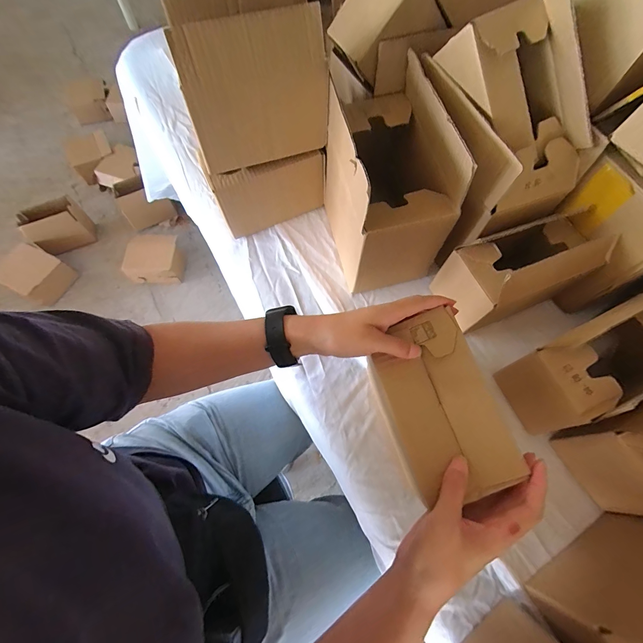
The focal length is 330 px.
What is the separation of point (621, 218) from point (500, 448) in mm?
342

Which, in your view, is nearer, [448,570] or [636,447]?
[448,570]

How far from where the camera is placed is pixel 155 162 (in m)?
1.049

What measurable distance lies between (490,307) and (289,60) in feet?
1.278

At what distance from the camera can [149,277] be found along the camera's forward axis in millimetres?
1176

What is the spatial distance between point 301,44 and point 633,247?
0.475 m

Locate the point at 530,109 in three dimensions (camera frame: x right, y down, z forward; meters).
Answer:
(0.256, -0.260, 0.398)

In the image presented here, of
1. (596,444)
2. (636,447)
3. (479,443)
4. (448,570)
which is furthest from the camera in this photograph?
(596,444)

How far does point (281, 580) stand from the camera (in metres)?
0.458

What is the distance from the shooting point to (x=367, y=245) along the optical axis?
0.412 meters

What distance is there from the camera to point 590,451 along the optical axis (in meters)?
0.397

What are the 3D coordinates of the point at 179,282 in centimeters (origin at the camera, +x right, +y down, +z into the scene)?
(-52.6, -14.3, 120.6)

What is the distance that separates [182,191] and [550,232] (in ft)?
3.746

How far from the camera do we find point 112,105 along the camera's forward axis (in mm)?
1503

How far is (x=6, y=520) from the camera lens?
16.0 centimetres

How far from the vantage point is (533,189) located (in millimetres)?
412

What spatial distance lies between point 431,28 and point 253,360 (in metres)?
0.525

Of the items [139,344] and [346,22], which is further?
[346,22]

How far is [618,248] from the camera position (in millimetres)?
426

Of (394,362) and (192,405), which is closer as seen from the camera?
(394,362)

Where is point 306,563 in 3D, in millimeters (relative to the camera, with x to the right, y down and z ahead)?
(-22, 358, 481)

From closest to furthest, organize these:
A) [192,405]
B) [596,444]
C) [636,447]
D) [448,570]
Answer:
[448,570] < [636,447] < [596,444] < [192,405]

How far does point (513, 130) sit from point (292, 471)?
973 mm
